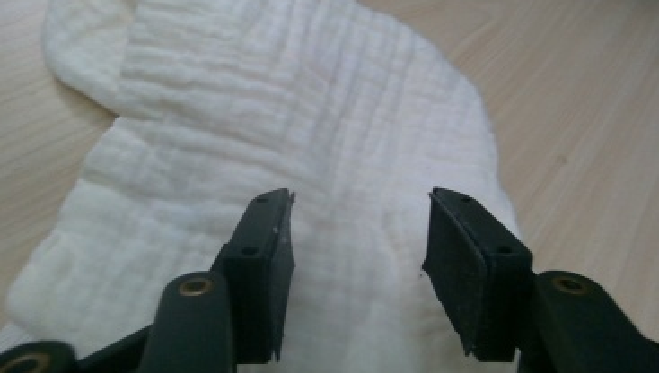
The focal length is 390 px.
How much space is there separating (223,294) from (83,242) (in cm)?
7.4

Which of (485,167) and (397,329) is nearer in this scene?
(397,329)

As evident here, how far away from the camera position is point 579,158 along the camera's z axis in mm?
194

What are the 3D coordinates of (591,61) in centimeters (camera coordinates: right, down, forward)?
(16.4, -7.8, 24.6)

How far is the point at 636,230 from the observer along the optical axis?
0.176 metres

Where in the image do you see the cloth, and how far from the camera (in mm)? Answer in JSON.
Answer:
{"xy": [302, 160], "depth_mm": 132}

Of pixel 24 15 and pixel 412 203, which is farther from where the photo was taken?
pixel 24 15

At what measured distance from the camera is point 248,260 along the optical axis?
7.2 cm

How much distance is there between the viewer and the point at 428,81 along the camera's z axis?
0.550ft

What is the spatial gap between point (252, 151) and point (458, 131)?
8.6cm

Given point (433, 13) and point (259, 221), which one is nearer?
point (259, 221)

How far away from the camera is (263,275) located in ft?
0.236

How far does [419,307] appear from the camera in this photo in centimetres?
10.4

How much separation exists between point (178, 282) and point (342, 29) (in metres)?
0.122

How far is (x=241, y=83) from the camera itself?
0.130 metres

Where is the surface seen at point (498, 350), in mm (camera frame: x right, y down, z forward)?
(34, 33, 77)

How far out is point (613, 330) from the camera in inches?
2.31

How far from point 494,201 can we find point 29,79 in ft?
0.598
